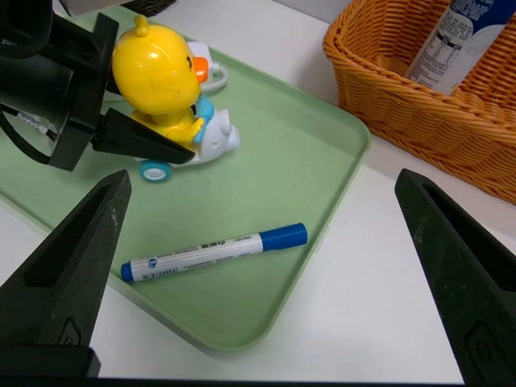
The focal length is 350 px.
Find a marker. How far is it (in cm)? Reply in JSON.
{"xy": [213, 251], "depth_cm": 26.3}
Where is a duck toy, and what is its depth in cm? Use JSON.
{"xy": [162, 88], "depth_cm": 22.1}
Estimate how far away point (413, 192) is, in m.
0.11
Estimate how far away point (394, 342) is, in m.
0.25
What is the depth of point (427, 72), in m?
0.33
